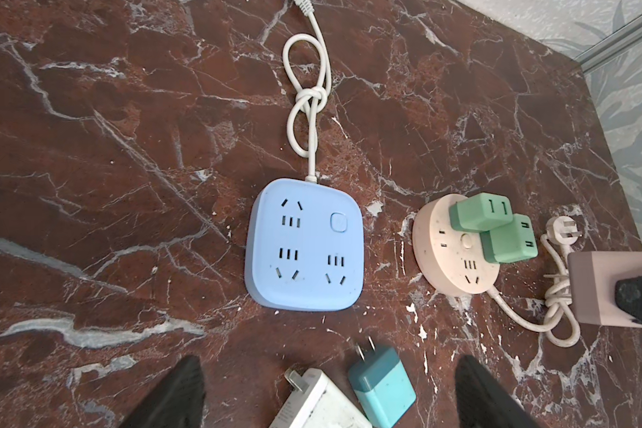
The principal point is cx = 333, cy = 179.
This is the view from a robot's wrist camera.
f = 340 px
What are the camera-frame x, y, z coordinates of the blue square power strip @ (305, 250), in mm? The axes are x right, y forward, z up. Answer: -22, 279, -52
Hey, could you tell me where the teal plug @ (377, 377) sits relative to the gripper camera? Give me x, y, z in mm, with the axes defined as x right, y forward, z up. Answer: 36, 274, -146
